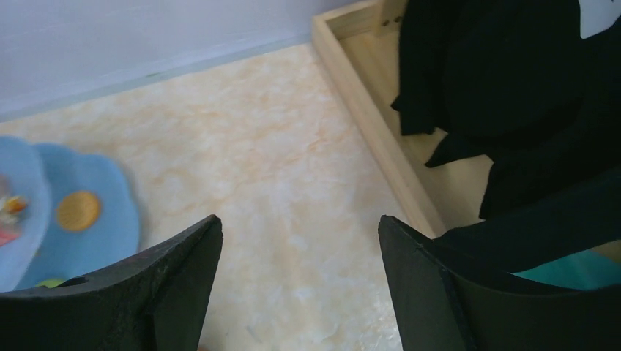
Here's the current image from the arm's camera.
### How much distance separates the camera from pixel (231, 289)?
35.5 centimetres

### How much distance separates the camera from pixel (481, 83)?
29.3 centimetres

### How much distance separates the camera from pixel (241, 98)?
45.2 centimetres

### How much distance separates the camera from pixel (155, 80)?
46.5 centimetres

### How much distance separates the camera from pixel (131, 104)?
44.9 centimetres

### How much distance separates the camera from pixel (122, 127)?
43.4 centimetres

